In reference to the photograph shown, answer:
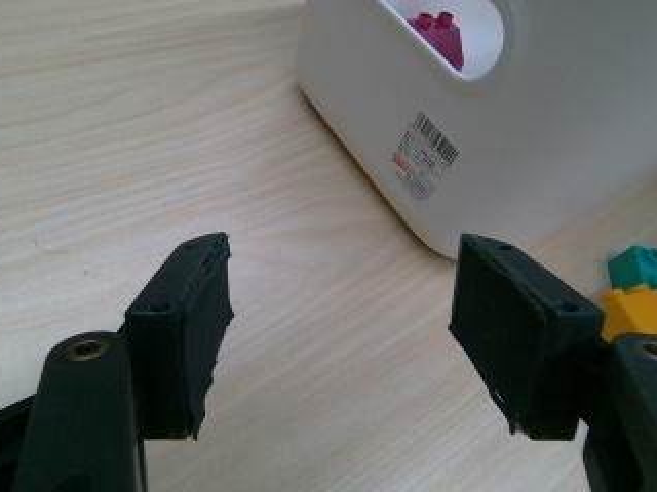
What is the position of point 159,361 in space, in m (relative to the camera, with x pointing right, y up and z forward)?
(-0.028, -0.019, 0.072)

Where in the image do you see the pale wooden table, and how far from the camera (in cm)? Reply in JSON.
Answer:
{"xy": [56, 124], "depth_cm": 21.4}

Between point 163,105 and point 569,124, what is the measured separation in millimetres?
194

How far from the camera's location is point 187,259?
0.292 feet

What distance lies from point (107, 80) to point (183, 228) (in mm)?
105

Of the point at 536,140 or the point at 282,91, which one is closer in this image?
the point at 536,140

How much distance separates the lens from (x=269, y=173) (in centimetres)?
23.1

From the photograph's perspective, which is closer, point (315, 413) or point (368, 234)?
point (315, 413)

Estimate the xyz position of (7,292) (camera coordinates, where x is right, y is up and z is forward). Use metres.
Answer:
(-0.125, -0.018, 0.166)

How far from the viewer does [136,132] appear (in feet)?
0.73

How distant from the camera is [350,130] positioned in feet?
0.75

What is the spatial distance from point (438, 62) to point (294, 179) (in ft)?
0.31

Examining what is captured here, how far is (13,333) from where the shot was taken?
0.522 ft

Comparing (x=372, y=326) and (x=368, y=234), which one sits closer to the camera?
(x=372, y=326)

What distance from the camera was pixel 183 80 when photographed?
0.25 metres

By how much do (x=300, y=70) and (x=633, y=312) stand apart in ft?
0.66

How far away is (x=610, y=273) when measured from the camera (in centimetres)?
25.5

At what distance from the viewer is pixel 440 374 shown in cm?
19.6
